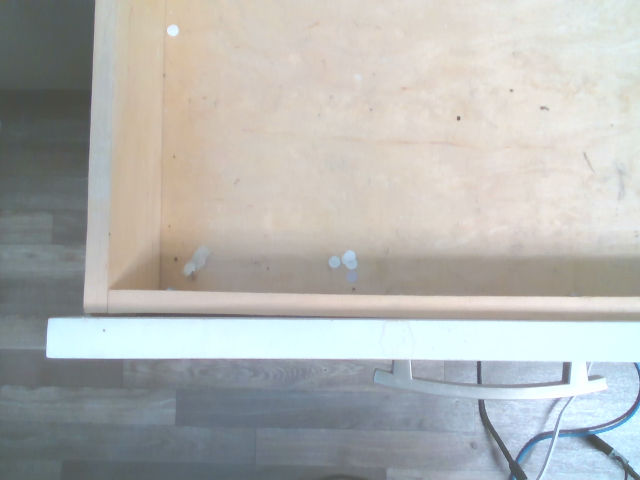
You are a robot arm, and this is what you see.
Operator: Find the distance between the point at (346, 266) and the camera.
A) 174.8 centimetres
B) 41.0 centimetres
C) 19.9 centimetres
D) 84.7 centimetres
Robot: B
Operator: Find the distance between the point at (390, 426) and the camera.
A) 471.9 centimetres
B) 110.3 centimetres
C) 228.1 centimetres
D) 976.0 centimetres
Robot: B
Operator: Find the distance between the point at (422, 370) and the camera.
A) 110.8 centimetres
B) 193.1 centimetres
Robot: A
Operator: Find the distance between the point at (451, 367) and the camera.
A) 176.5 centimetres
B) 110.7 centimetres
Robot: B
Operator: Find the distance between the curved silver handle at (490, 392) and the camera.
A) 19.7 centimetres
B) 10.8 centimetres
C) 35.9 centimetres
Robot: C
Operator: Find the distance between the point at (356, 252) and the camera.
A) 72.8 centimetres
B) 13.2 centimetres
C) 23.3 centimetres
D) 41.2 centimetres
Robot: D
